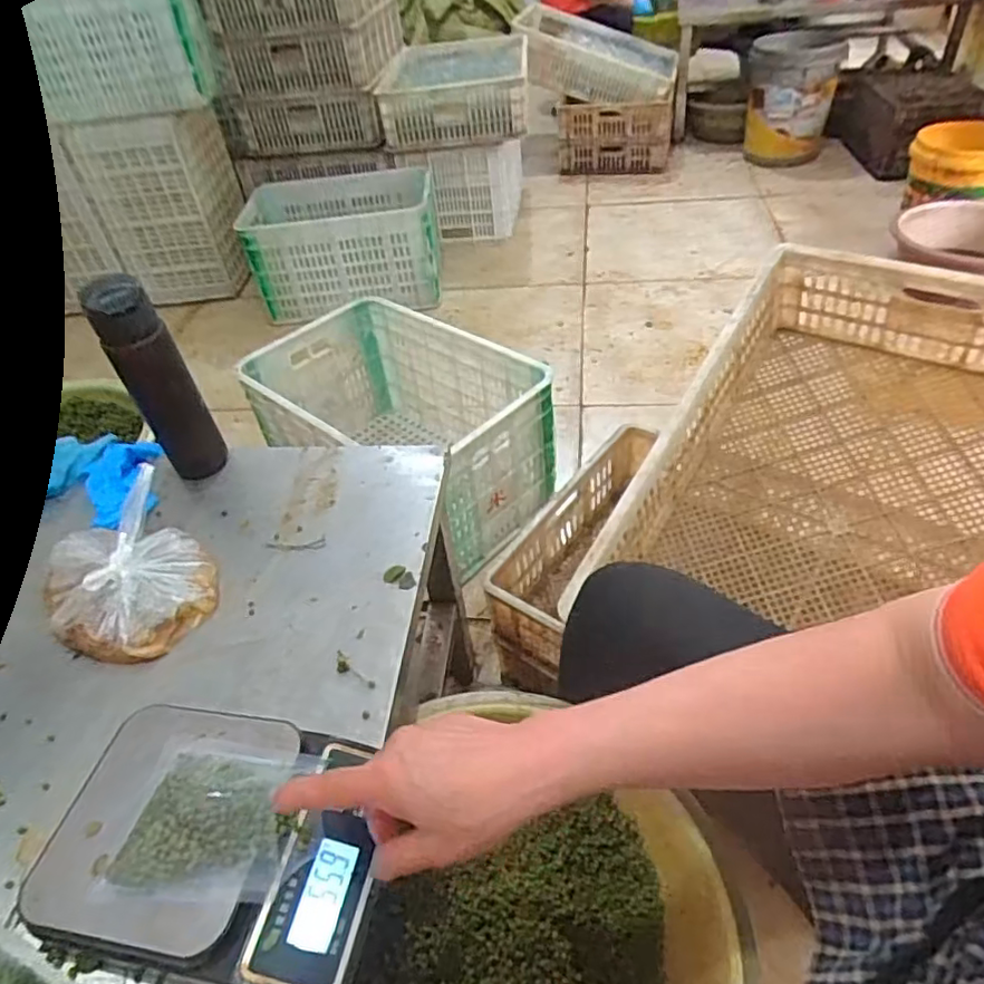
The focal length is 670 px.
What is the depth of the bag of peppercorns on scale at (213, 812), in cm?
42.2
